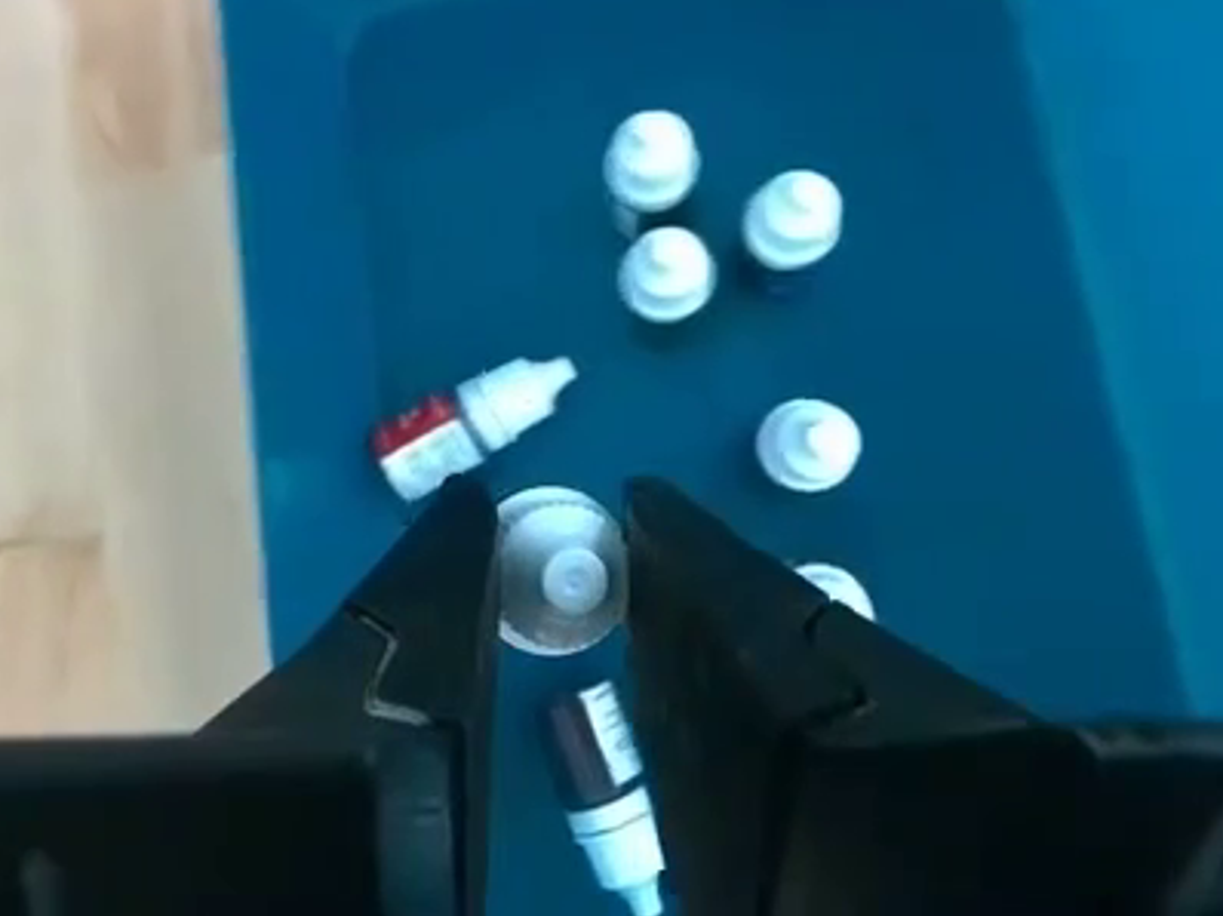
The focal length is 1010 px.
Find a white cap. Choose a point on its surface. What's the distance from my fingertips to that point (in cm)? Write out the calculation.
Where the fingertips would meet: at (574, 534), depth: about 10.9 cm
White cap: at (665, 278), depth: about 19.8 cm
Ahead = object depth - fingertip depth = 19.8 - 10.9 = 8.9 cm
Right of the fingertips: about 2.7 cm
Down from the fingertips: about -3.5 cm
Straight-line distance = sqrt(ahead^2 + right^2 + down^2) = sqrt(8.9^2 + 2.7^2 + (-3.5)^2) = 9.9 cm
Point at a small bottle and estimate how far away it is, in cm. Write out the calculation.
Position in the image: (434, 441)
Opposite edges: (382, 471), (572, 364)
Span in pixels = sqrt((572 - 382)^2 + (471 - 364)^2) = 218 px
True span: about 5.0 cm
Depth = focal length * true span / span in pixels = 1010 * 5.0 / 218 = 23.2 cm
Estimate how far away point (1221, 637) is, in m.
0.20
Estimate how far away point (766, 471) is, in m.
0.22
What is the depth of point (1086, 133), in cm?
22.5
